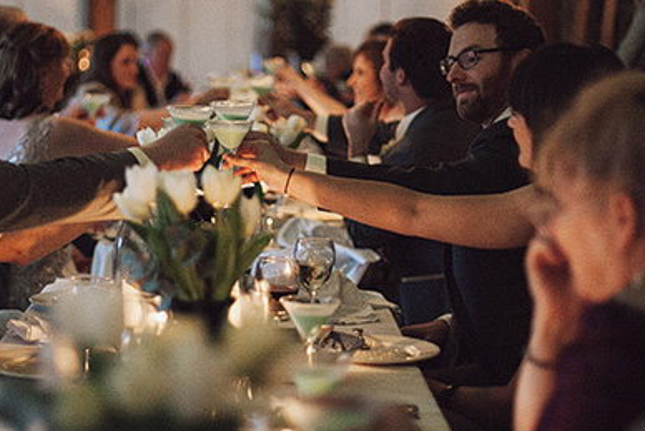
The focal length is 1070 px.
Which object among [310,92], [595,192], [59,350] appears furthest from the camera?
[310,92]

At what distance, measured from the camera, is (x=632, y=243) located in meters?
1.40

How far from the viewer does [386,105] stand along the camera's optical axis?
20.1 feet

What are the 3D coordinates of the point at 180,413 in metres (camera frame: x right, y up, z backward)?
(-0.15, -0.20, -1.10)

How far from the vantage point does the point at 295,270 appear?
268 centimetres

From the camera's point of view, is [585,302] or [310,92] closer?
[585,302]

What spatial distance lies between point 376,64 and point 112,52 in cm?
232

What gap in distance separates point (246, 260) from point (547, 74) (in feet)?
2.88

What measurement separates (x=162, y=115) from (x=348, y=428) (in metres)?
4.59

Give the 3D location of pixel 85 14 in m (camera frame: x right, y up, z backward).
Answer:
(-2.90, 2.46, -12.80)

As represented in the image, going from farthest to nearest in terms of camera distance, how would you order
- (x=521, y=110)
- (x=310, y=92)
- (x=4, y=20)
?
(x=310, y=92), (x=4, y=20), (x=521, y=110)

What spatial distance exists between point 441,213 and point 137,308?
37.0 inches

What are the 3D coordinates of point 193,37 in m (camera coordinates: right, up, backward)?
(-1.63, 2.25, -13.30)

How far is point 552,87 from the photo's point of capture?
240 cm

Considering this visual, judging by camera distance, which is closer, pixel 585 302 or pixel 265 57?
pixel 585 302

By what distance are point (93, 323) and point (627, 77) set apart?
742 mm

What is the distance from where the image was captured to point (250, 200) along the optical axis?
198cm

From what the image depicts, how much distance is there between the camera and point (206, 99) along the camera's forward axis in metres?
5.53

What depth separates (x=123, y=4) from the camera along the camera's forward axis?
13160 millimetres

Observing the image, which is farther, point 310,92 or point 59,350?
point 310,92

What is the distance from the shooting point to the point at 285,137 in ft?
15.7

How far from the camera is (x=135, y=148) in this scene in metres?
2.70

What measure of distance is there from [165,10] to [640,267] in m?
12.3
